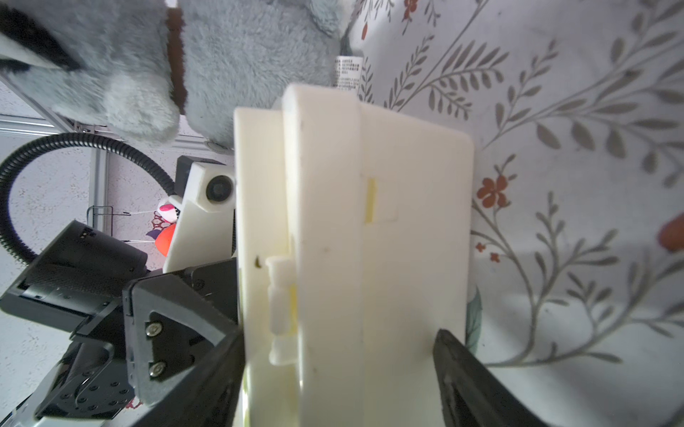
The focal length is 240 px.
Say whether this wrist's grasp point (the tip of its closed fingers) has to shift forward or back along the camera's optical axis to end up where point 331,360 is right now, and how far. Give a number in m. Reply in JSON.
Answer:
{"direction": "back", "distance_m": 0.022}

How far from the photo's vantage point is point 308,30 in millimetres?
175

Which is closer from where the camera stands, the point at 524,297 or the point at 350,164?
the point at 350,164

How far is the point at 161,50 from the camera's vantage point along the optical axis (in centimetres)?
16.9

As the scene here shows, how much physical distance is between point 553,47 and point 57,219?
3.133 feet

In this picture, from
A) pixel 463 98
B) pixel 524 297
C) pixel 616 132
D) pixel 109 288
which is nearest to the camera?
pixel 616 132

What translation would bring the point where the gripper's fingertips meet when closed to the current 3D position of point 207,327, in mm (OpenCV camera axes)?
(-66, 4, 23)

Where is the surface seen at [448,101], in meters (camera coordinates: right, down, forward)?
(0.055, -0.050, 0.120)

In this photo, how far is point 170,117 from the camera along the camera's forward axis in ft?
0.633

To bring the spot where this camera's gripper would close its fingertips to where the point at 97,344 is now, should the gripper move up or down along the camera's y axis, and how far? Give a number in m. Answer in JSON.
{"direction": "down", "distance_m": 0.046}

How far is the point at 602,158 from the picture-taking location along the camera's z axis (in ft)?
0.241

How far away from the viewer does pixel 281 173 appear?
3.07 inches

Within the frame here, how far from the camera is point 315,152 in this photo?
68 mm

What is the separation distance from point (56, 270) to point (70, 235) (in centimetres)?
2.4

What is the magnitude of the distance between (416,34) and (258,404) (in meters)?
0.179

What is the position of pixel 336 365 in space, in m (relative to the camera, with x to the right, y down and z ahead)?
(-0.001, 0.045, 0.074)

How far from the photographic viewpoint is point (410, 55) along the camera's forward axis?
0.141 m

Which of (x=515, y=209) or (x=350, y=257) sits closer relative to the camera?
(x=350, y=257)

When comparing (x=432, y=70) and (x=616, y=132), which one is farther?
(x=432, y=70)

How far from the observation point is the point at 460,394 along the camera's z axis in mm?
77

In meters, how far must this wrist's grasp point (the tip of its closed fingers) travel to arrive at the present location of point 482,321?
0.064

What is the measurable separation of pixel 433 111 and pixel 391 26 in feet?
0.228

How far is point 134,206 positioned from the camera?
667 mm

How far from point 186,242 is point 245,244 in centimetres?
12.8

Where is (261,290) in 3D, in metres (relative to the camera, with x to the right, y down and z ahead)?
(-0.025, 0.025, 0.079)

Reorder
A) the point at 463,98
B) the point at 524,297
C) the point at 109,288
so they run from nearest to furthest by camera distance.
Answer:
the point at 524,297
the point at 463,98
the point at 109,288

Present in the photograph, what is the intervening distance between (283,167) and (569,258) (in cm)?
10.0
